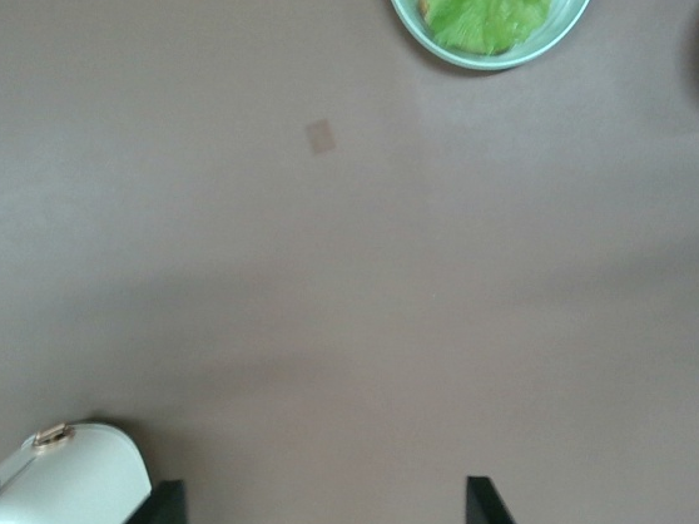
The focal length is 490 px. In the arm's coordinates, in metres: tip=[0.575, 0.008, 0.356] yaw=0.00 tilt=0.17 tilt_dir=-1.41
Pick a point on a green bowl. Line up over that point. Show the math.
Green bowl: pixel (520, 52)
Spot straight below the gripper: (339, 277)
Error right in the picture ≈ 0.177 m
Error up in the picture ≈ 0.215 m
Picture right, in the arm's axes = (cos(yaw), sin(yaw)) = (cos(0.00), sin(0.00)) = (1.000, 0.000)
Picture up, in the arm's axes = (-sin(yaw), cos(yaw)) = (0.000, 1.000)
Move = error right × picture right + error up × picture up = 0.177 × (1.000, 0.000) + 0.215 × (0.000, 1.000) = (0.177, 0.215) m
Target = tip + move = (0.575, 0.008) + (0.177, 0.215) = (0.752, 0.223) m
Length of the move = √(0.177² + 0.215²) = 0.278 m
Already lined up (within 0.02 m)? 0.278 ≥ 0.02, so no
